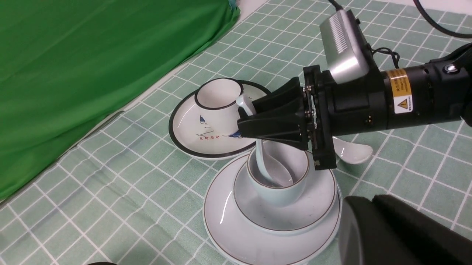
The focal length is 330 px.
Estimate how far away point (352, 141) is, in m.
0.503
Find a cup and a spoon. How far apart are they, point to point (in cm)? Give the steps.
Cup: at (218, 92), depth ~ 52.7 cm
Spoon: at (354, 153), depth ~ 47.3 cm
Difference in the image plane ~ 21.7 cm
Depth difference = 52.7 - 47.3 = 5.4 cm
Total distance = sqrt(difference in the image plane**2 + depth difference**2) = sqrt(21.7**2 + 5.4**2) = 22.4 cm
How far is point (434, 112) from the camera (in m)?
0.291
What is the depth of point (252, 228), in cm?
42.7
